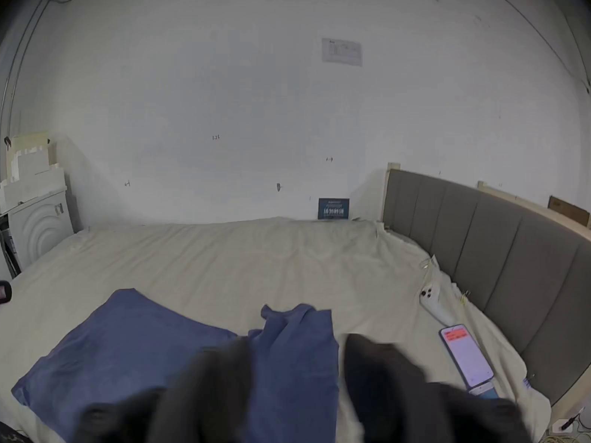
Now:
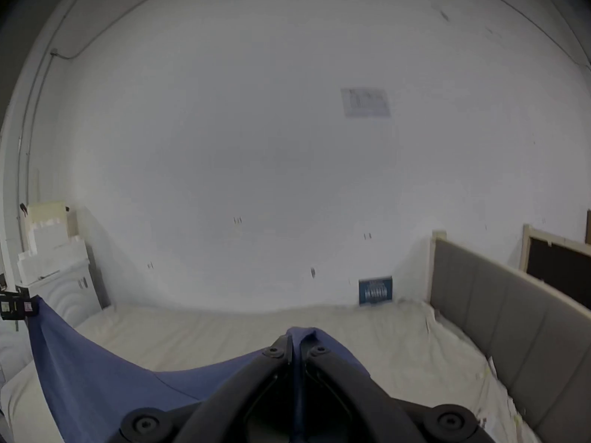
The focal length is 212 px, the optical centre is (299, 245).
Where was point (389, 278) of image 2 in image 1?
[346, 200]
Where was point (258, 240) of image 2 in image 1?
[232, 154]
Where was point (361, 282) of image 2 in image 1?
[321, 200]
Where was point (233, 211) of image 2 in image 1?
[212, 128]
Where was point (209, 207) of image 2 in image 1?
[191, 124]
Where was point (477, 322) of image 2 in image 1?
[420, 227]
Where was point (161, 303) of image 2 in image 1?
[134, 220]
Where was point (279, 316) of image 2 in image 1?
[245, 223]
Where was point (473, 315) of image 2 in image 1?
[416, 223]
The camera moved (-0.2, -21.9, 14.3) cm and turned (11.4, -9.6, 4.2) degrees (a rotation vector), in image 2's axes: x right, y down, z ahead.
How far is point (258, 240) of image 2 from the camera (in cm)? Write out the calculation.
In image 1: (232, 154)
Lens distortion: too large to triangulate
Depth by eye ≈ 100.2 cm
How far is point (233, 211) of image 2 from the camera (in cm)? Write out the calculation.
In image 1: (212, 128)
Lens distortion: too large to triangulate
Depth by eye ≈ 97.9 cm
